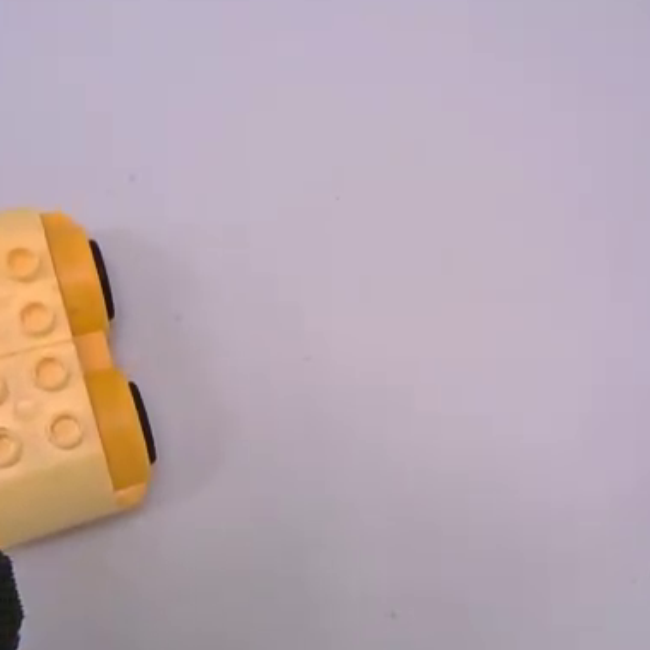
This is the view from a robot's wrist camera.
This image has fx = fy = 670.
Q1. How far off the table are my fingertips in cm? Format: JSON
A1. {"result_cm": 13.2}

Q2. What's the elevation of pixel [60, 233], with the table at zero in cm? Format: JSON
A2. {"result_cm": 3.1}

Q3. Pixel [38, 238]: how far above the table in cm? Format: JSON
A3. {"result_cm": 3.9}

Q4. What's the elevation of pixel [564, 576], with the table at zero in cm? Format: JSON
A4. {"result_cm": 0.0}

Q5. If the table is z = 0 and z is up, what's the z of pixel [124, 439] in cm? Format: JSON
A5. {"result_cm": 3.2}

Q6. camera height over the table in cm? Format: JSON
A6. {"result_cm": 22.7}

